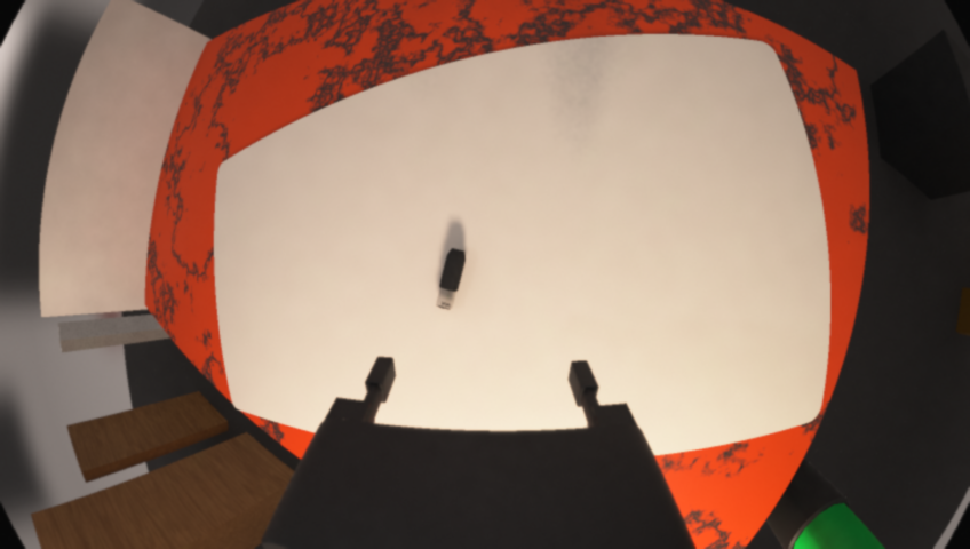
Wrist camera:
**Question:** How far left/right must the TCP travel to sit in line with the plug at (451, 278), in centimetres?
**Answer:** 2.4 centimetres left

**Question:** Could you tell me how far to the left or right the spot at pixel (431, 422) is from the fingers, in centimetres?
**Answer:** 4.6 centimetres left

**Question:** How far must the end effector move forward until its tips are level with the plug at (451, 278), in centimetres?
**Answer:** 9.6 centimetres

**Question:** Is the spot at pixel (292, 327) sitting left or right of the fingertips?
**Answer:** left

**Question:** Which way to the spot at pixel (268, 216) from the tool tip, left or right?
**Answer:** left

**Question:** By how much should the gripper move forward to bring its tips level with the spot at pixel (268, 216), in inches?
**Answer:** 7.5 inches

